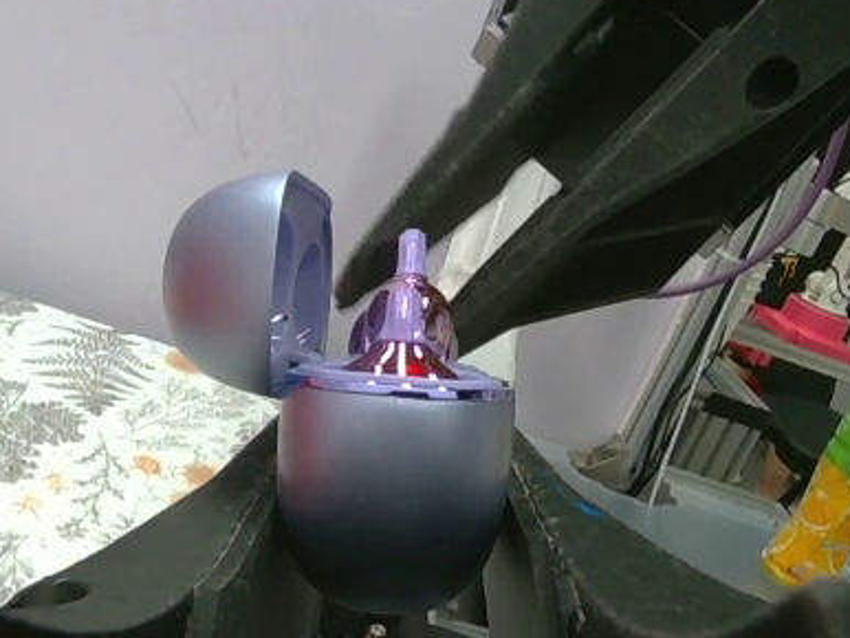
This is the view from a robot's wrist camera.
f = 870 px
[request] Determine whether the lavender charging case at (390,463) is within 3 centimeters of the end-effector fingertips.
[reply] no
